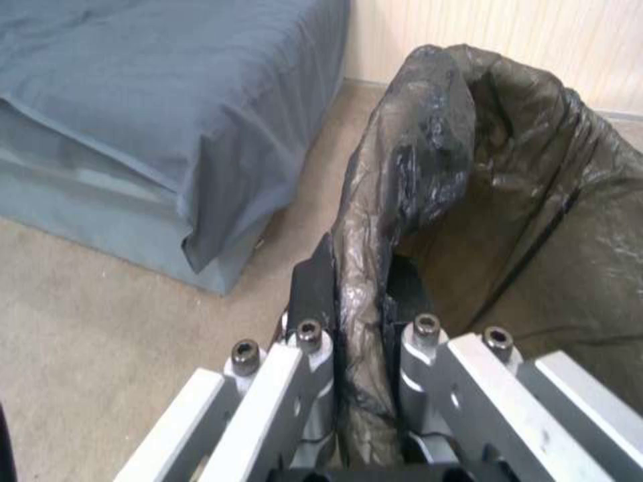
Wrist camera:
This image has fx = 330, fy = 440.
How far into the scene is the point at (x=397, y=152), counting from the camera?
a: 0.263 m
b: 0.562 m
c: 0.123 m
c
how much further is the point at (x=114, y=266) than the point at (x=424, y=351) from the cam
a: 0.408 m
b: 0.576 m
b
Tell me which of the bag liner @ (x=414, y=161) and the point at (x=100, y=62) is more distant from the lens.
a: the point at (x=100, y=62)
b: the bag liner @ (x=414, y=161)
a
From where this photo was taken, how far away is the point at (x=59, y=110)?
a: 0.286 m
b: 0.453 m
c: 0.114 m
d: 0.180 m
b
